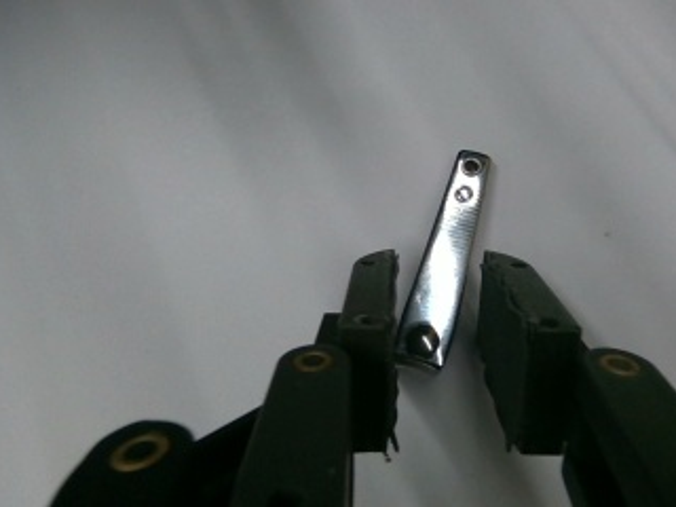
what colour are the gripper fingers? black
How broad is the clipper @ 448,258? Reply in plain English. Best guess: 11 millimetres.
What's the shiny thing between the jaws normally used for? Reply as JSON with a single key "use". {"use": "trimming fingernails or toenails"}
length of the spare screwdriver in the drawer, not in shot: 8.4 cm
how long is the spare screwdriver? 8.4 cm
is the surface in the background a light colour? yes
